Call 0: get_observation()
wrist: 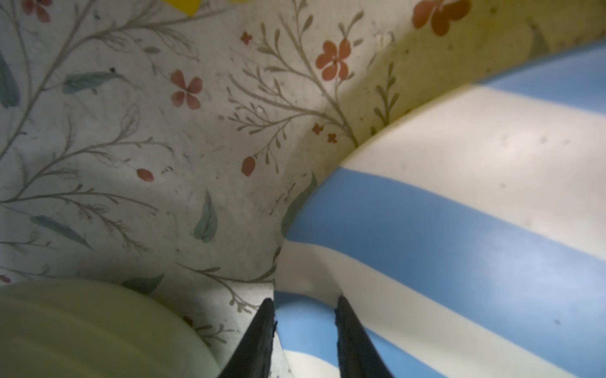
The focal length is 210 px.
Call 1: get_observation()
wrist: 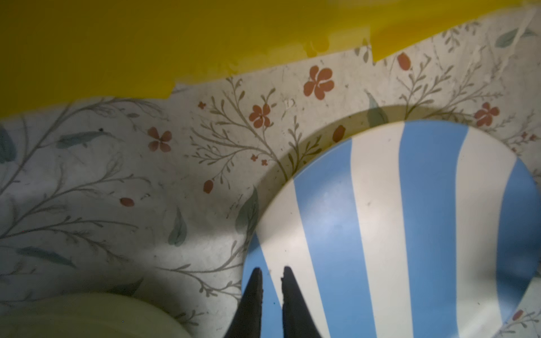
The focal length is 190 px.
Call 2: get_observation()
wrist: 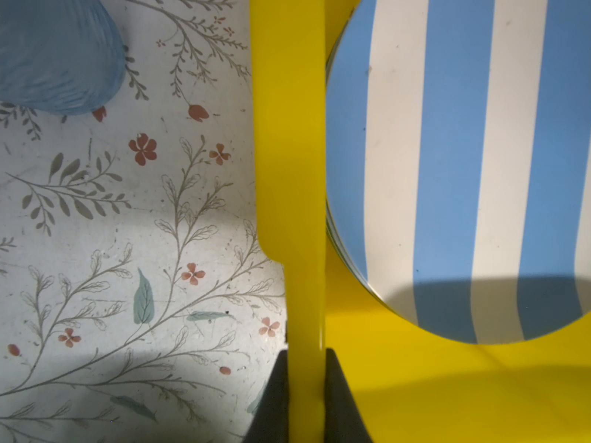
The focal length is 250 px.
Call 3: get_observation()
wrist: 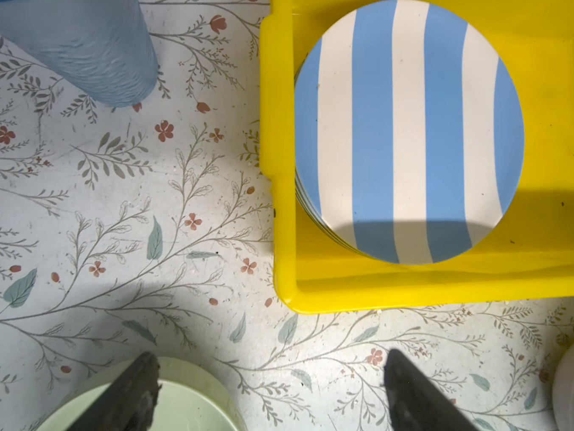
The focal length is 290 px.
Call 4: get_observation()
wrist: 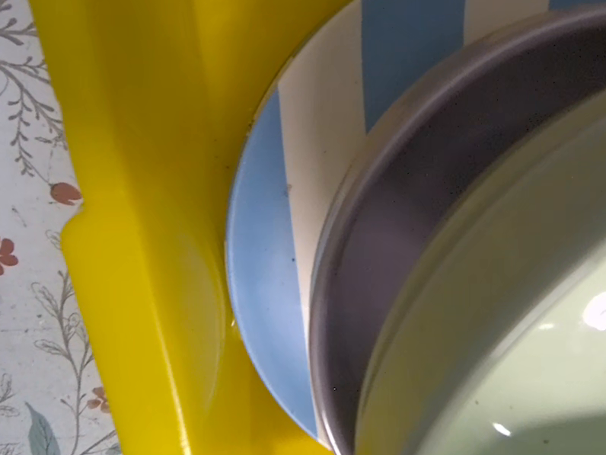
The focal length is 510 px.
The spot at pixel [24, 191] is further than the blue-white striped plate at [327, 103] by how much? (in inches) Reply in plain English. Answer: The gap is 2.3 in.
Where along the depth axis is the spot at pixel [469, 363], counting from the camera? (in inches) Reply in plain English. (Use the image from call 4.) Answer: The spot at pixel [469, 363] sits about 2.5 in away.
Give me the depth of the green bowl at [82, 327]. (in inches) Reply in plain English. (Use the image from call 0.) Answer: The camera is 2.8 in from the green bowl at [82, 327].
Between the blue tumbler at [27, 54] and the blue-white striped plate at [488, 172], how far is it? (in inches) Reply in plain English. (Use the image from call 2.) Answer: 8.3 in or so.
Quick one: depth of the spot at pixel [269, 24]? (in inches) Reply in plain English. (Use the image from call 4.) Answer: It's about 8.0 in away.
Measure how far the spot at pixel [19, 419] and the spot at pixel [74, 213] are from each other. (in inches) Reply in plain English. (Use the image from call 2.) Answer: It comes to 5.3 in.
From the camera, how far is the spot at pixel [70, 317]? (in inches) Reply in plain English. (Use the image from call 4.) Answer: Estimated at 9.8 in.
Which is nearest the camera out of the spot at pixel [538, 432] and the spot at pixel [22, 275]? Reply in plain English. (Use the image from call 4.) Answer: The spot at pixel [538, 432] is the nearer one.
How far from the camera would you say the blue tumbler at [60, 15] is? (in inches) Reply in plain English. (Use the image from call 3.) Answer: Roughly 4.7 in from the viewpoint.
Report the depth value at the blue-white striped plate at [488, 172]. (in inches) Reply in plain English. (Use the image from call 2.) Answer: 5.1 in.
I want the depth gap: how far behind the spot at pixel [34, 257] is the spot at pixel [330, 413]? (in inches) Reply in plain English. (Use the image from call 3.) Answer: It's 2.0 in deeper.
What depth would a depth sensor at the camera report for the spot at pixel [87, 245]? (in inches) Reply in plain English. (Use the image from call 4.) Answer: Depth: 5.2 in.
